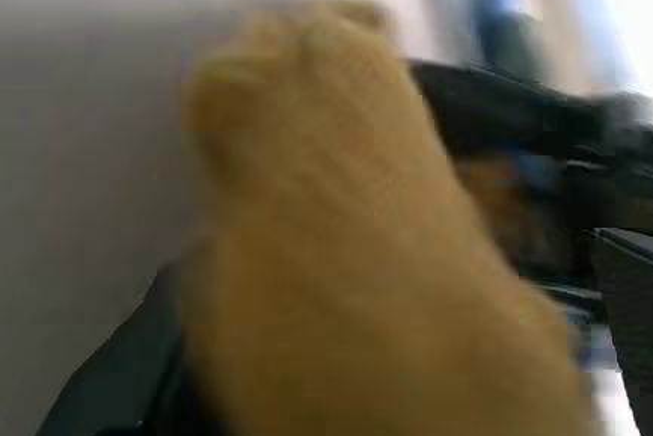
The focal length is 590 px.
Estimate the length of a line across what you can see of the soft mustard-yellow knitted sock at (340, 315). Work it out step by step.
Actual size: about 4.2 cm
Endpoints: (193, 370), (501, 257)
Apparent size = sqrt((501 - 193)^2 + (370 - 257)^2) = 328 px
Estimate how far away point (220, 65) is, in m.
0.091
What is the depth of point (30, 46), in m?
0.094
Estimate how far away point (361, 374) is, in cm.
6.2
